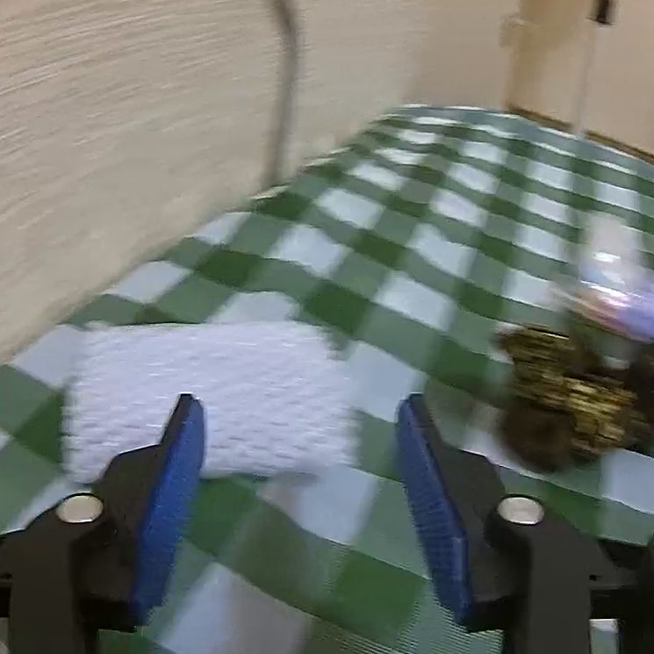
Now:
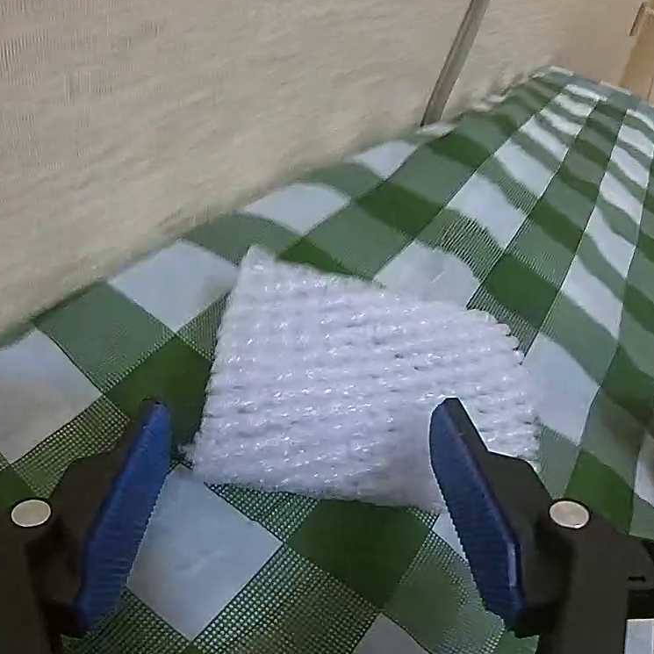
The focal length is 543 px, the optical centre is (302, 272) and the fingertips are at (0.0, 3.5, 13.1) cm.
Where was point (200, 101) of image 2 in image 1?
[53, 215]
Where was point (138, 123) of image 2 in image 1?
[9, 240]
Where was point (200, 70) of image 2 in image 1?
[49, 192]
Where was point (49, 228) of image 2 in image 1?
out of view
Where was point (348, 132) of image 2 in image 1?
[194, 210]
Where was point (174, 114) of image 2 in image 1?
[33, 229]
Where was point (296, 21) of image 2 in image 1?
[117, 136]
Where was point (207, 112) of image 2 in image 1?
[63, 222]
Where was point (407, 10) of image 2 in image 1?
[219, 100]
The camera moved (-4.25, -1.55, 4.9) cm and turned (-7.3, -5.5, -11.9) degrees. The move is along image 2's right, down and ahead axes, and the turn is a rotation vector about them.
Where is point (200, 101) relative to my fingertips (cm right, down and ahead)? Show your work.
Same point in image 1: (53, 215)
Lens distortion: too large to triangulate
Estimated depth ≈ 15.7 cm
Right of the camera ≈ -3.1 cm
Down from the camera ≈ -5.2 cm
Offset = (right, down, depth) - fingertips = (-3.1, -5.2, 15.7) - (0.0, 3.5, 13.1) = (-3.1, -8.7, 2.6) cm
Between the fingers? no
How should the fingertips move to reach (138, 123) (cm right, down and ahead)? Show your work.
Same point in image 1: (9, 240)
Lens distortion: too large to triangulate
Estimated depth ≈ 14.2 cm
Right of the camera ≈ -4.6 cm
Down from the camera ≈ -4.1 cm
Offset = (right, down, depth) - fingertips = (-4.6, -4.1, 14.2) - (0.0, 3.5, 13.1) = (-4.6, -7.6, 1.1) cm
Between the fingers? no
